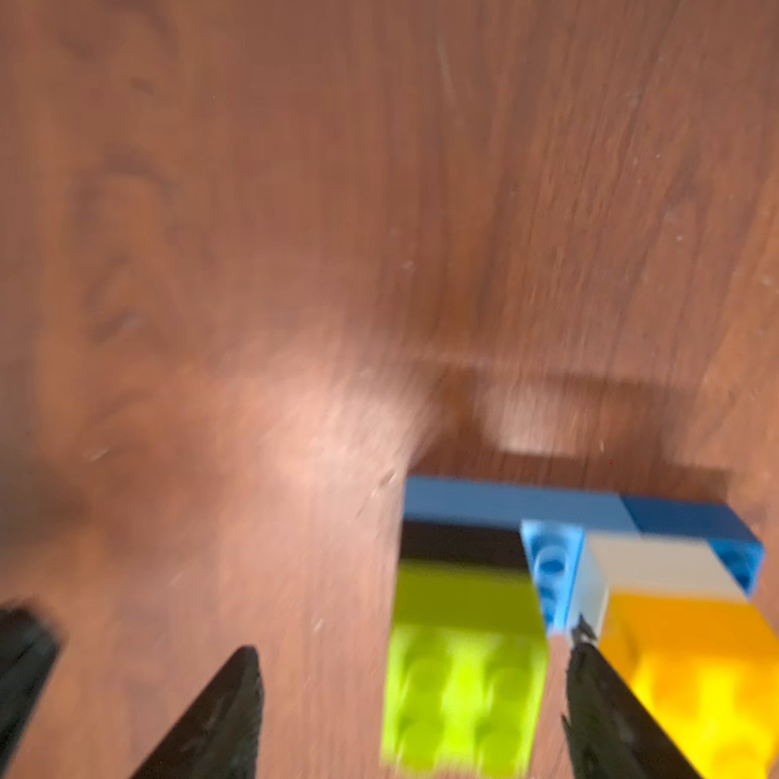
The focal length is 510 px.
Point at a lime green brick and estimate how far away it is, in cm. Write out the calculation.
Pixel: (466, 643)
Endpoints: (389, 666), (543, 681)
Span in pixels = √((543 - 389)² + (681 - 666)²) = 155 px
Physical span ≈ 2.9 cm
Depth = focal length · physical span / span in pixels = 510 · 2.9 / 155 = 9.5 cm
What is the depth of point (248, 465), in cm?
14.7
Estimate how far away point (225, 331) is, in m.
0.134
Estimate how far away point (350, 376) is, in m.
0.138
